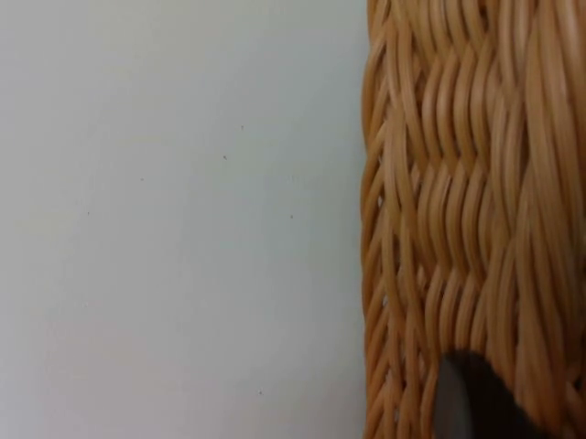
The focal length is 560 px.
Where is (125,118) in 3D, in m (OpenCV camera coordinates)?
(-0.056, -0.037, 0.185)

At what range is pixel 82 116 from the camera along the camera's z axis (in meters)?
0.182

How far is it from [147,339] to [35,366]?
35mm

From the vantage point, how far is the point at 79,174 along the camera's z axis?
0.182 meters

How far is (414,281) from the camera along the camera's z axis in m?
0.136

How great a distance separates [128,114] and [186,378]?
0.302 ft

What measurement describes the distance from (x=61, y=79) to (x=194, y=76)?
43mm

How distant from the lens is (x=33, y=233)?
17.8cm

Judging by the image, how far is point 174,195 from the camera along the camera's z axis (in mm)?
191

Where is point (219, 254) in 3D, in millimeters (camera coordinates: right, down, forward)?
(-28, 9, 201)

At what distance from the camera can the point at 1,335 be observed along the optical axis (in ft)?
0.576

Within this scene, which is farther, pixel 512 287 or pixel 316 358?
pixel 316 358

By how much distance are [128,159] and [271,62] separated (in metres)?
0.064

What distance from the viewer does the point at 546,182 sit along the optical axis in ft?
0.302

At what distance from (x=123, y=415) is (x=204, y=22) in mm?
138

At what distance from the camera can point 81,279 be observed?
0.608 ft

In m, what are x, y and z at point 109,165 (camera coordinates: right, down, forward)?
(-0.061, -0.021, 0.183)

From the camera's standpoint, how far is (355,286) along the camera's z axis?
0.231m

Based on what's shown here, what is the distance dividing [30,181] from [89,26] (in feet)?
0.174

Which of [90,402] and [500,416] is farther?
[90,402]

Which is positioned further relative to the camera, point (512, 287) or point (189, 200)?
point (189, 200)
